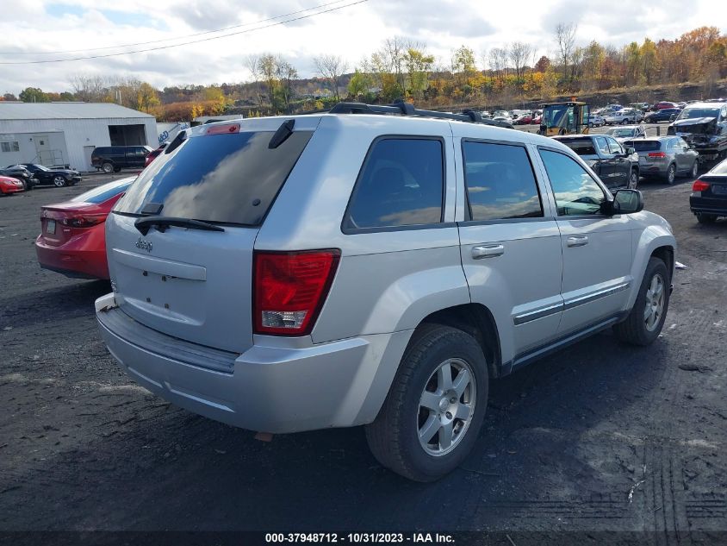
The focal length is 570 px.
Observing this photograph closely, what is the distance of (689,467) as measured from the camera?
3.32 m

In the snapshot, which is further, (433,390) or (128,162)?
(128,162)

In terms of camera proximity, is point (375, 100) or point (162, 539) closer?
point (162, 539)

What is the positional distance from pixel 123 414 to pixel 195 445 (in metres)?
0.78

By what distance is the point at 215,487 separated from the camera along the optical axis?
10.5 feet

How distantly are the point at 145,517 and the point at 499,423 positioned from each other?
229 cm

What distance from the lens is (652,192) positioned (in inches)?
702

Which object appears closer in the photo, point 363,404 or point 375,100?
point 363,404

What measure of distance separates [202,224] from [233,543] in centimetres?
155

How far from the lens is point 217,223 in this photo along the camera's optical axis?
281cm

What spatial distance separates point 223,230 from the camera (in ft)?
8.93

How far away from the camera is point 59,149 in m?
47.1

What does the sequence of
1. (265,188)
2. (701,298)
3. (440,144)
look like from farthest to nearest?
(701,298), (440,144), (265,188)

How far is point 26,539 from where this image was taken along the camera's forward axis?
2.77m

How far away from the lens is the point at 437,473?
3.17 metres

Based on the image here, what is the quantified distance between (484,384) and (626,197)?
2303 millimetres

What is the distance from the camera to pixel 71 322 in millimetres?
6342

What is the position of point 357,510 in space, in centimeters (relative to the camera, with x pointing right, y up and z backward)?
(-3, -125, -298)

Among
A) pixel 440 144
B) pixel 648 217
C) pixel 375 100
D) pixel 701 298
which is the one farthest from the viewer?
pixel 375 100

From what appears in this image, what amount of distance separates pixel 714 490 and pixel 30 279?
346 inches

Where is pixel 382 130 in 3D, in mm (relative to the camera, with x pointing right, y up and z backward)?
(99, 760, -3027)

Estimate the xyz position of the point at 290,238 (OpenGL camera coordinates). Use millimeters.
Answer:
(-327, 155, -2541)

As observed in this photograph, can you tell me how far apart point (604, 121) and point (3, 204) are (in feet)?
184
